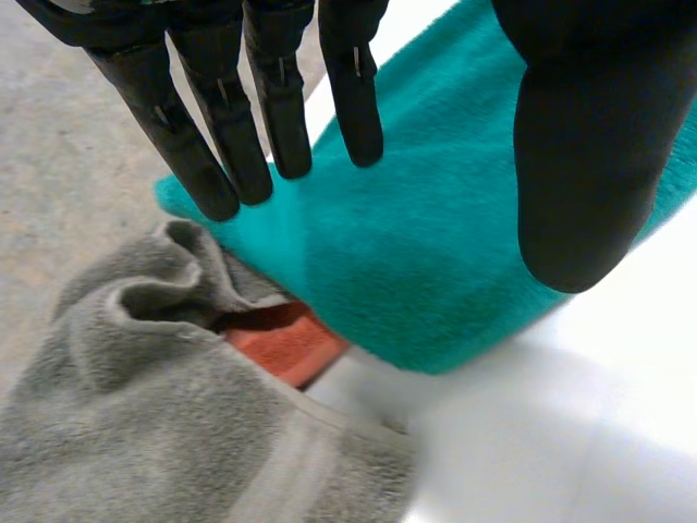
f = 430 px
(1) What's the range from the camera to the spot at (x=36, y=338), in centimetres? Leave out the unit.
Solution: 49.5
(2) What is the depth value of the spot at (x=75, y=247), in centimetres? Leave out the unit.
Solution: 51.0
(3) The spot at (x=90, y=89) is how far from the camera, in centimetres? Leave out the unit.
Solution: 50.7
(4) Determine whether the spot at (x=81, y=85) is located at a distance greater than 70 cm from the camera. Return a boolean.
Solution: false
